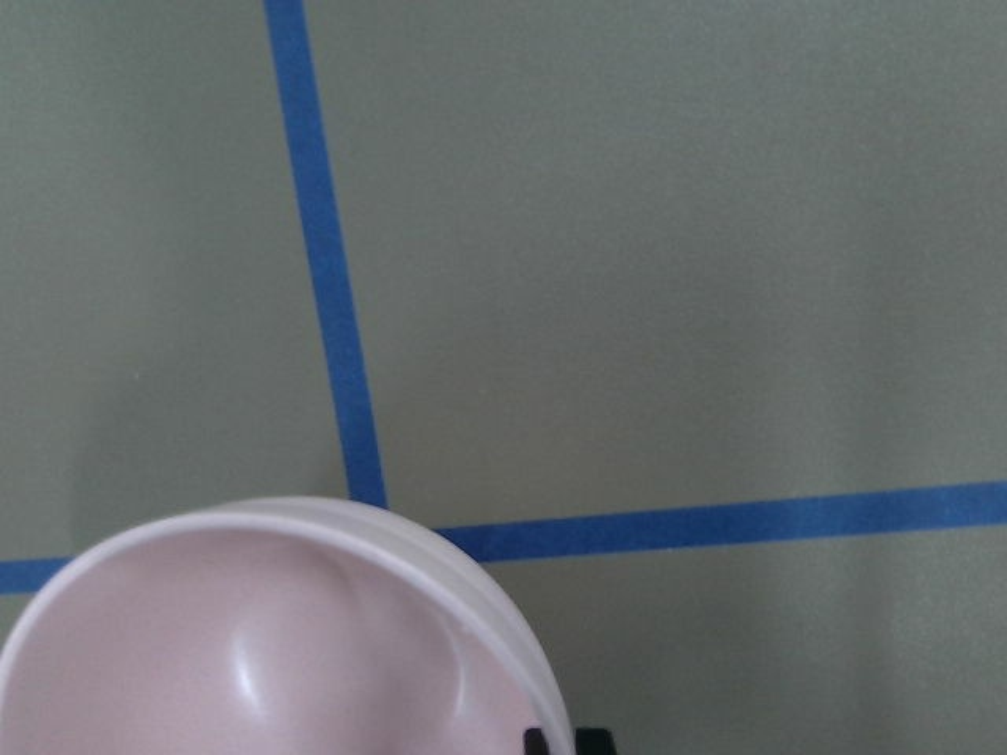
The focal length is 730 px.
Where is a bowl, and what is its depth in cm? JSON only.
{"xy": [236, 645], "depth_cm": 18.8}
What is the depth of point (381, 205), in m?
0.183
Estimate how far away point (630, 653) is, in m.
0.186
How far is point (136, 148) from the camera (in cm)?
19.1
